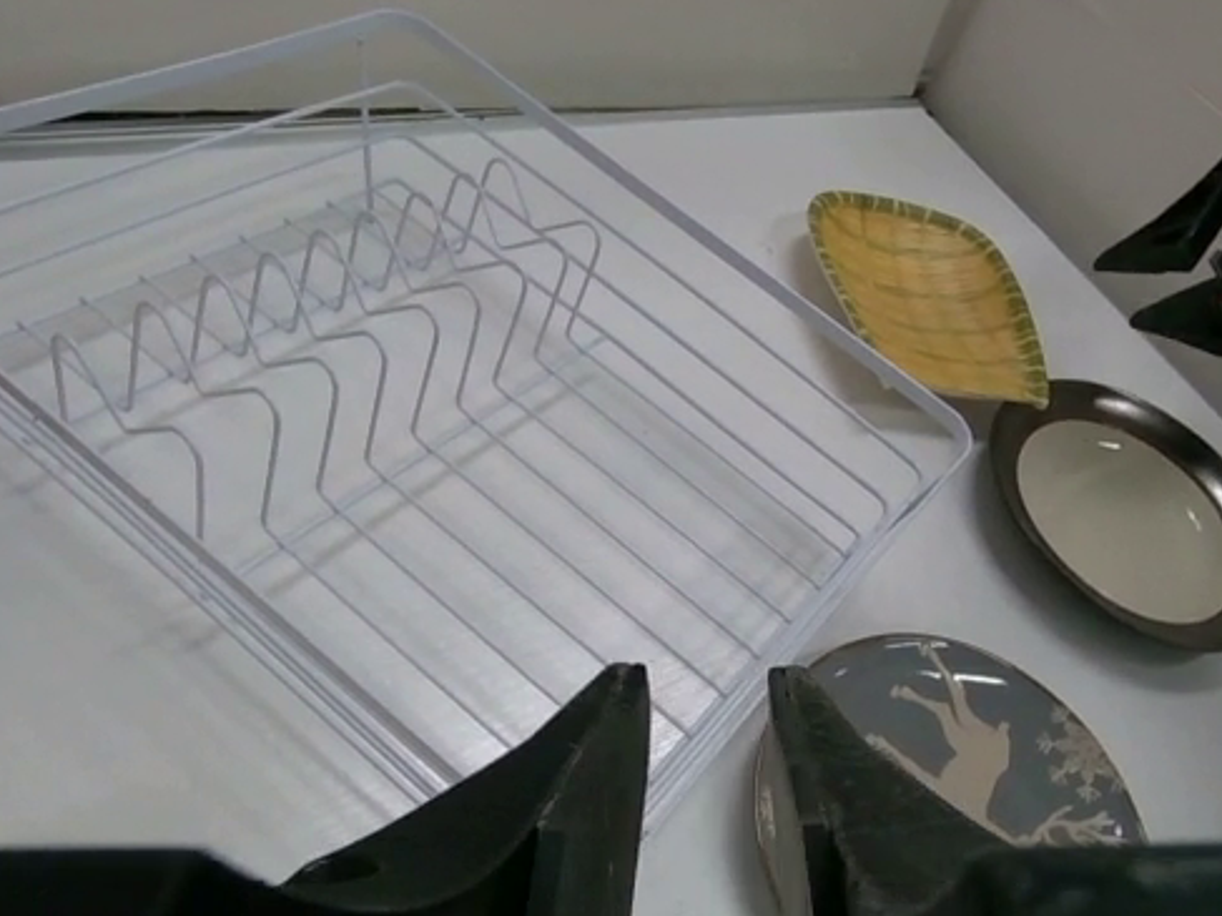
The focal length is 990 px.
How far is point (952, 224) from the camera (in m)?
0.76
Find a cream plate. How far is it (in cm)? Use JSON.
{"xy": [1137, 515], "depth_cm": 66.4}
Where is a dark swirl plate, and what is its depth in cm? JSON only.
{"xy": [1012, 749], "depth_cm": 51.1}
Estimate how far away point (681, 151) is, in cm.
75.3
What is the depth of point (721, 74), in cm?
82.5
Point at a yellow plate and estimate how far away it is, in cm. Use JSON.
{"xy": [932, 289], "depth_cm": 72.6}
